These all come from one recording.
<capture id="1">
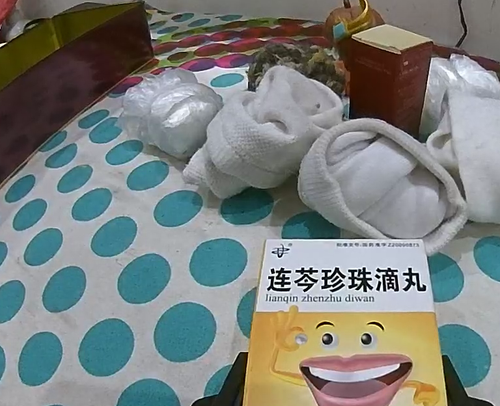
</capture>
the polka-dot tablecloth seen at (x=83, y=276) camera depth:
16.8 centimeters
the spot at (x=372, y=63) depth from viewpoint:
16.9 centimeters
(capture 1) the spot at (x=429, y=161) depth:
13.0 centimeters
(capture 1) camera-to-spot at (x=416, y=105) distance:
18.4 centimeters
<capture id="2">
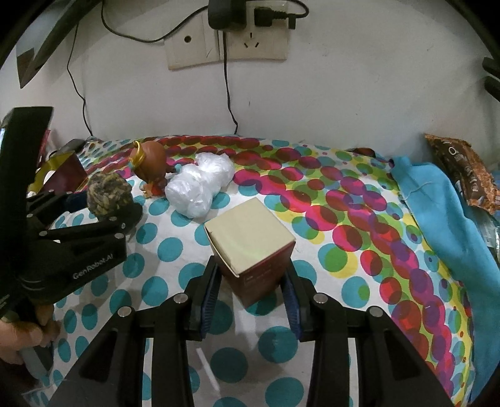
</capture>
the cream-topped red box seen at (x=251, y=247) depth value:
7.1 centimeters
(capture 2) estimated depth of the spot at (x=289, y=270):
9.8 centimeters
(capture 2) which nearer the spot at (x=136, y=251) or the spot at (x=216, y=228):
The spot at (x=216, y=228)
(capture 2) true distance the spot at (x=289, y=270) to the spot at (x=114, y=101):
41.7 centimeters
